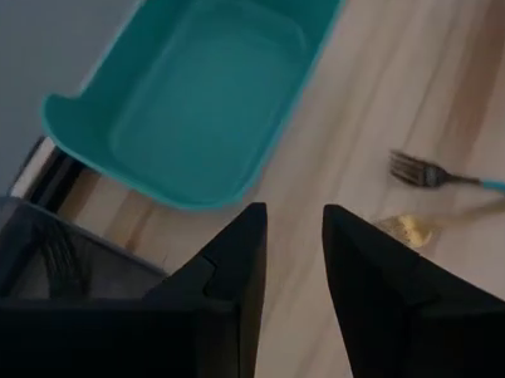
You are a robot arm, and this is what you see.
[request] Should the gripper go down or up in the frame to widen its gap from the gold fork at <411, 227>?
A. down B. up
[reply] B.
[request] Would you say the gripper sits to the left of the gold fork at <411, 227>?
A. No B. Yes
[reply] B.
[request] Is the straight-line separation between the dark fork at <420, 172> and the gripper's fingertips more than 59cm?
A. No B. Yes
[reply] A.
